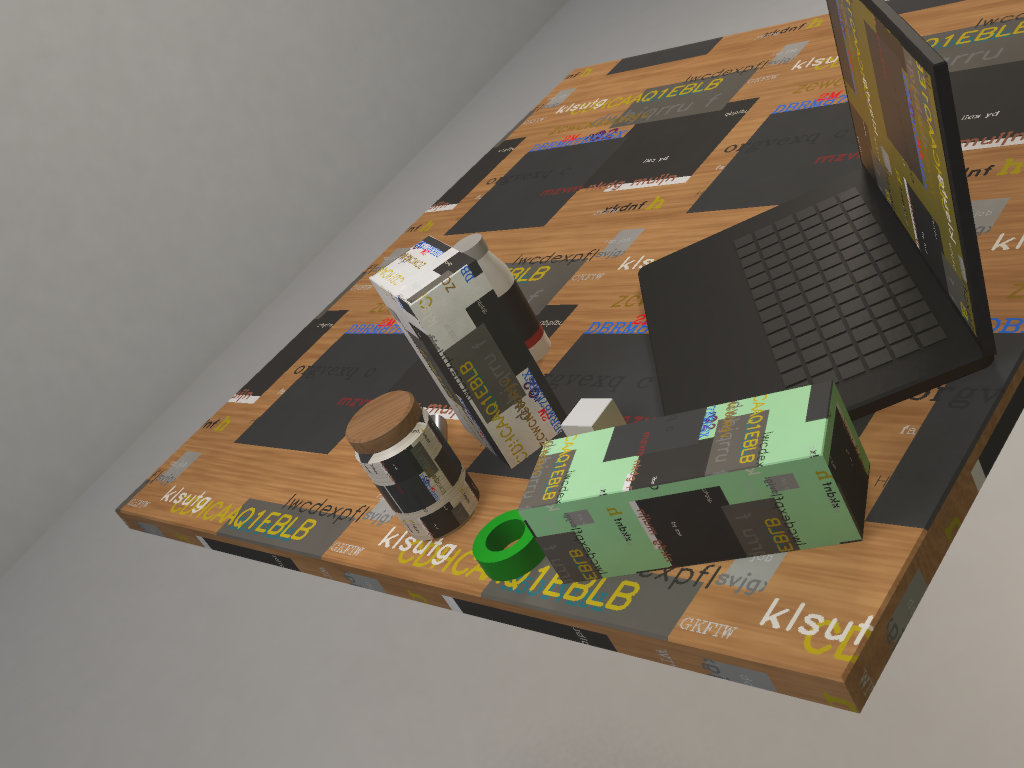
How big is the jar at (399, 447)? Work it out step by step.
Physical size ≈ 11.7 cm
Edge pixels: (370, 402), (455, 530)
Apparent size = √((455 - 370)² + (530 - 402)²) = 154 px
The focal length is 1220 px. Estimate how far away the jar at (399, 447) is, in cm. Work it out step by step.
Depth = focal length · physical size / apparent size = 1220 · 11.7 / 154 = 92.7 cm
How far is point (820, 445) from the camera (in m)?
0.696
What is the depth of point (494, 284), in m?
1.053
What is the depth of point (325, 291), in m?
3.722
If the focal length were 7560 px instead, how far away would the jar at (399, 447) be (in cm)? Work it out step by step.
Depth = focal length · physical size / apparent size = 7560 · 11.7 / 154 = 574.4 cm
